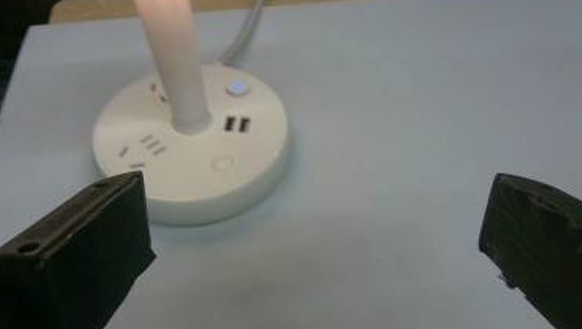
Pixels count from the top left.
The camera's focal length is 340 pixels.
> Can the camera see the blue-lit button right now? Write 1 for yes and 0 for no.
1
